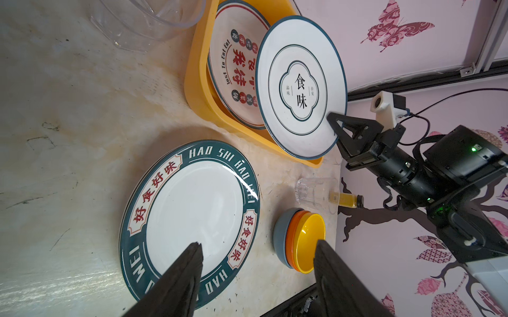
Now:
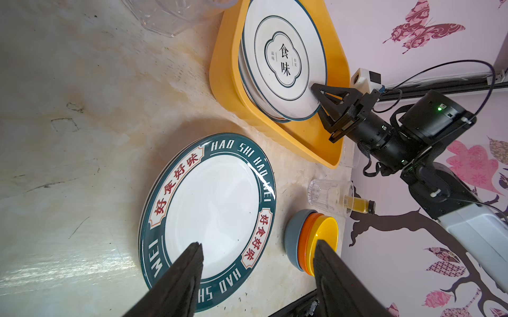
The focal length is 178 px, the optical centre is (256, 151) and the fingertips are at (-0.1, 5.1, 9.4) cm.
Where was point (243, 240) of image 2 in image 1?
[228, 242]
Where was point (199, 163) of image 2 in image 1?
[177, 171]
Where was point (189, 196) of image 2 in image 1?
[170, 202]
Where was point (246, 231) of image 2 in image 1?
[231, 232]
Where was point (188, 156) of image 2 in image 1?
[165, 165]
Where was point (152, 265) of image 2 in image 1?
[133, 271]
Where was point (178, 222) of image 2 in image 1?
[160, 228]
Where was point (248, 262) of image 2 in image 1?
[235, 263]
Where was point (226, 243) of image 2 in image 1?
[211, 245]
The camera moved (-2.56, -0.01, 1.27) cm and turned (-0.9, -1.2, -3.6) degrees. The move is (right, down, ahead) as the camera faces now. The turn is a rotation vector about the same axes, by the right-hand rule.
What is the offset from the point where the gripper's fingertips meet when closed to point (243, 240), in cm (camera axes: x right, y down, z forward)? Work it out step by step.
Same point in image 1: (228, 242)
Lens distortion: small
Corrected for the turn = (228, 242) rotated by (0.9, 1.2, 3.6) degrees = (227, 236)
Disparity in x = 227 - 243 = -16 px
Pixels from centre = 227 - 256 = -29 px
Depth = (focal length * move right - pixels from centre * move ahead) / disparity = (178 * (-2.56) - (-29) * 1.27) / (-16) = (-455.68 - (-36.83)) / (-16) = -418.85 / (-16) = 26.2 cm
Right of the camera: about -2.0 cm
Down from the camera: about 12.4 cm
From the fingertips = (right, down, depth) - fingertips = (-2.0, 12.4, 26.2) - (-0.1, 5.1, 9.4) = (-1.9, 7.3, 16.8) cm
Would the fingertips close on that exact spot? no
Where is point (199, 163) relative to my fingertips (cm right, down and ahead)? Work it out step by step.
Same point in image 1: (177, 171)
Lens distortion: small
Corrected for the turn = (177, 171) rotated by (0.9, 1.2, 3.6) degrees = (181, 163)
Disparity in x = 181 - 199 = -18 px
Pixels from centre = 181 - 256 = -75 px
Depth = (focal length * move right - pixels from centre * move ahead) / disparity = (178 * (-2.56) - (-75) * 1.27) / (-18) = (-455.68 - (-95.25)) / (-18) = -360.43 / (-18) = 20.0 cm
Right of the camera = (x - centre x) * depth / focal length = (199 - 256) * 20.0 / 178 = -6.4 cm
Down from the camera = (y - centre y) * depth / focal length = (163 - 151) * 20.0 / 178 = 1.3 cm
From the fingertips = (right, down, depth) - fingertips = (-6.4, 1.3, 20.0) - (-0.1, 5.1, 9.4) = (-6.3, -3.8, 10.6) cm
Would the fingertips close on that exact spot? no
